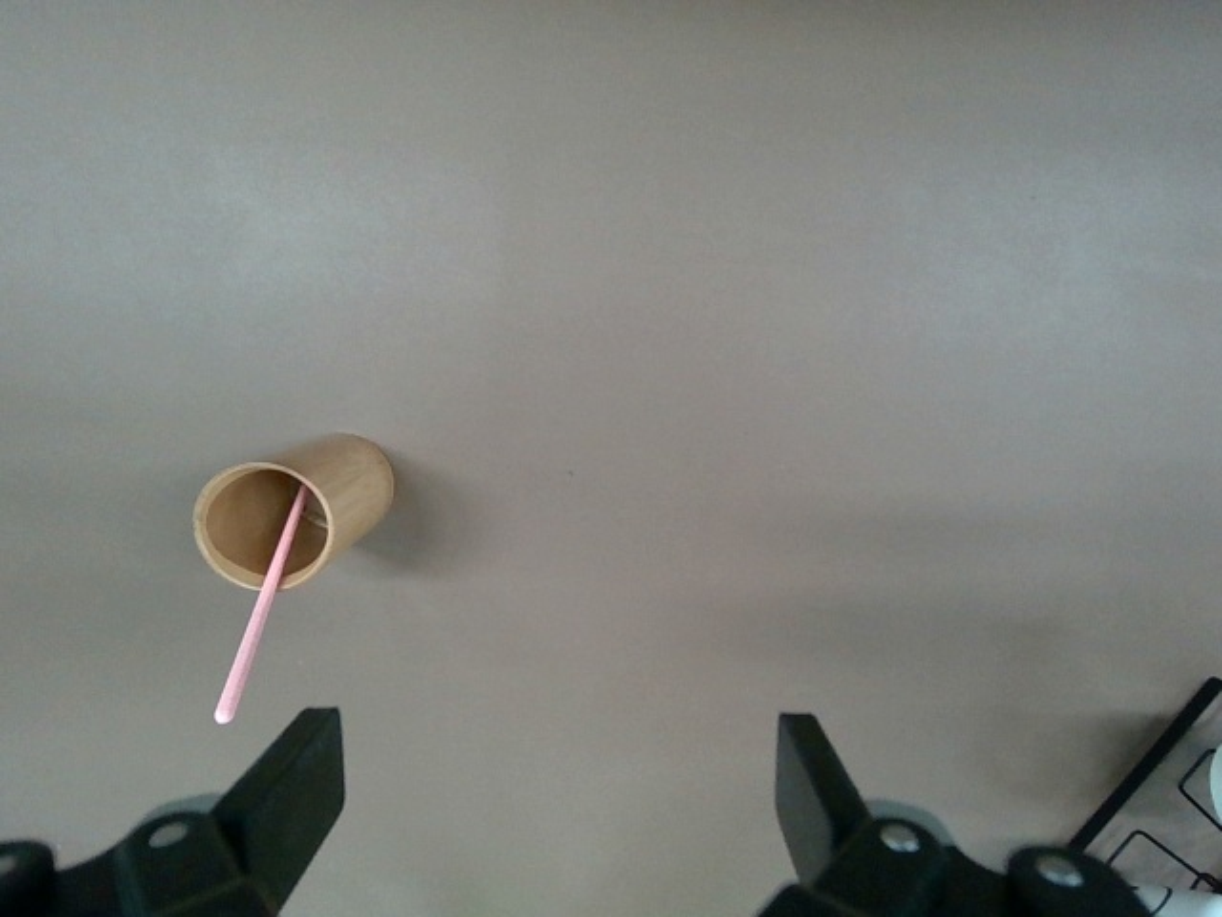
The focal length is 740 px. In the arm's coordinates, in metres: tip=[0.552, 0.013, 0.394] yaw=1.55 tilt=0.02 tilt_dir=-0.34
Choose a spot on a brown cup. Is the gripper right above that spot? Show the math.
Brown cup: pixel (279, 509)
Spot straight below the gripper: (600, 469)
Gap right in the image: about -0.226 m
Gap up in the image: about -0.021 m
Image right, in the arm's axes = (cos(yaw), sin(yaw)) = (cos(1.55), sin(1.55)) = (0.021, 1.000)
Image up, in the arm's axes = (-sin(yaw), cos(yaw)) = (-1.000, 0.021)
Move = gap right * image right + gap up * image up = -0.226 * (0.021, 1.000) + (-0.021) * (-1.000, 0.021) = (0.016, -0.226) m
Goal = tip + move = (0.552, 0.013) + (0.016, -0.226) = (0.568, -0.213) m
Distance to move = sqrt(0.016^2 + (-0.226)^2) = 0.227 m
Lined up (within 0.02 m)? 0.227 >= 0.02, so no
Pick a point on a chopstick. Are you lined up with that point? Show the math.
Chopstick: pixel (260, 621)
Spot straight below the gripper: (600, 469)
Gap right in the image: about -0.188 m
Gap up in the image: about -0.062 m
Image right, in the arm's axes = (cos(yaw), sin(yaw)) = (cos(1.55), sin(1.55)) = (0.021, 1.000)
Image up, in the arm's axes = (-sin(yaw), cos(yaw)) = (-1.000, 0.021)
Move = gap right * image right + gap up * image up = -0.188 * (0.021, 1.000) + (-0.062) * (-1.000, 0.021) = (0.058, -0.189) m
Goal = tip + move = (0.552, 0.013) + (0.058, -0.189) = (0.610, -0.176) m
Distance to move = sqrt(0.058^2 + (-0.189)^2) = 0.198 m
Lined up (within 0.02 m)? 0.198 >= 0.02, so no
